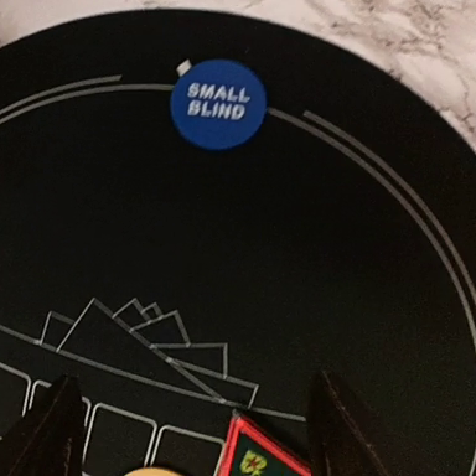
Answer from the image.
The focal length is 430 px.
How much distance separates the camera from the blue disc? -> 21.5 centimetres
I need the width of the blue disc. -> 4.9 centimetres
